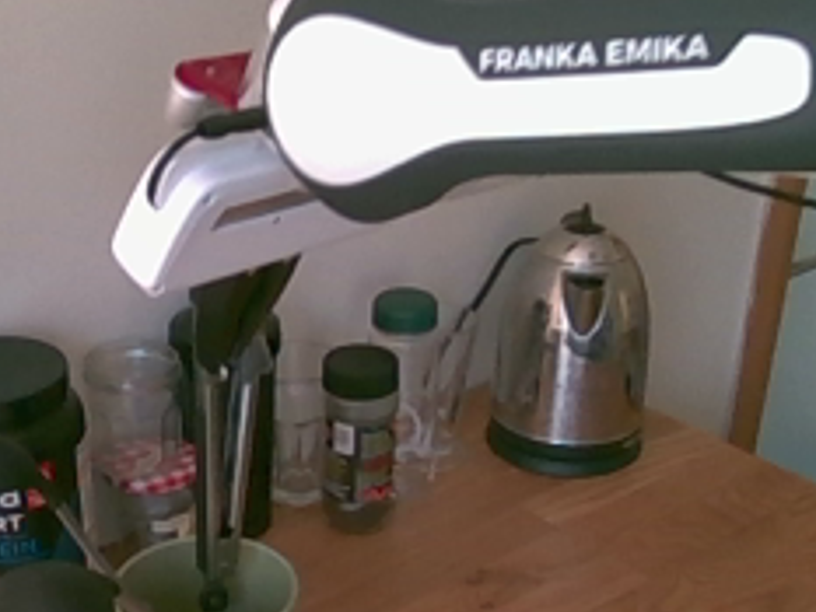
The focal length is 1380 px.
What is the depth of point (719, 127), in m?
0.445
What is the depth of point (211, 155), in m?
0.658
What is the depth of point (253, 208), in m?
0.694
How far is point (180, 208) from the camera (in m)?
0.658
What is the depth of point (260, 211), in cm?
70.1
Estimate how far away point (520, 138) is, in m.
0.488
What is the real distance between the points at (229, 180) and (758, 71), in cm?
28.0
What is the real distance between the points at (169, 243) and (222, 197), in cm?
3.3
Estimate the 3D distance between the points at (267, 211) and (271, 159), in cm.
3.7
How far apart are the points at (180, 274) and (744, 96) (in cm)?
31.7
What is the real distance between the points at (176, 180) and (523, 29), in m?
0.221
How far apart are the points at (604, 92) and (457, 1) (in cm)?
6.8
